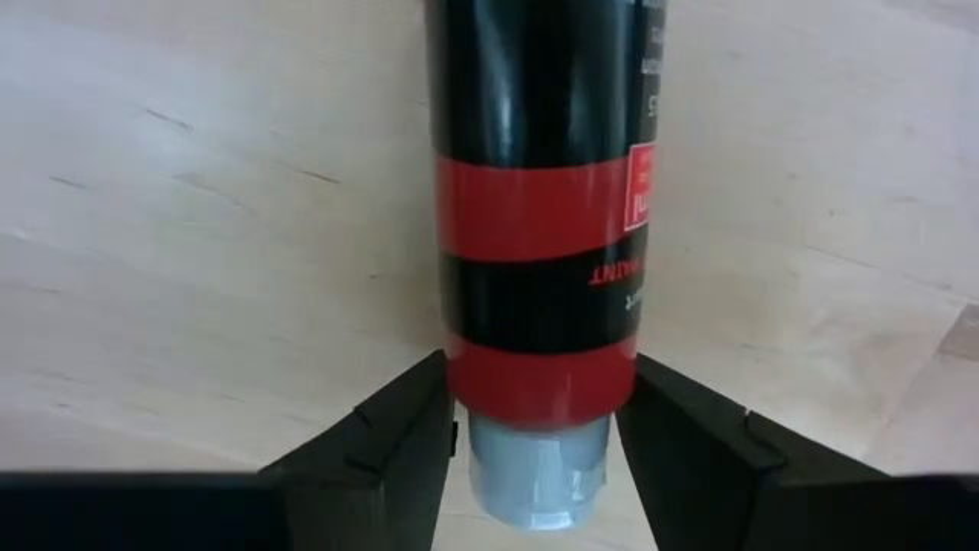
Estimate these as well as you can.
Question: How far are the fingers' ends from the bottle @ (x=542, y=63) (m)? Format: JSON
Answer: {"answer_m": 0.067}

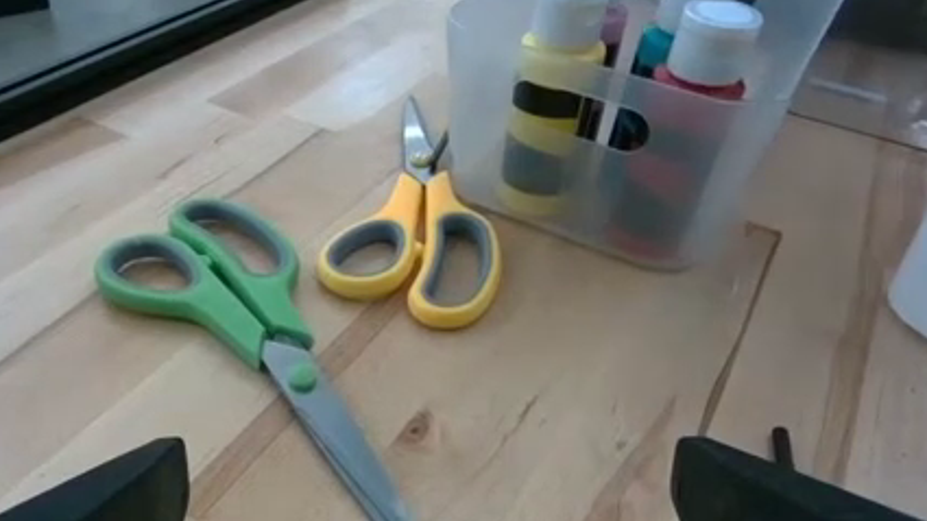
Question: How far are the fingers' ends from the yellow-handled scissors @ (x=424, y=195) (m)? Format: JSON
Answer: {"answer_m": 0.244}

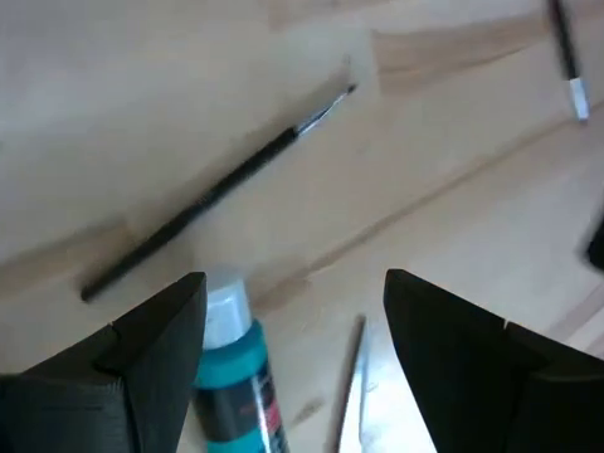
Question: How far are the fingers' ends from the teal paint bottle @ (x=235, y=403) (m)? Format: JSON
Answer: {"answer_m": 0.058}

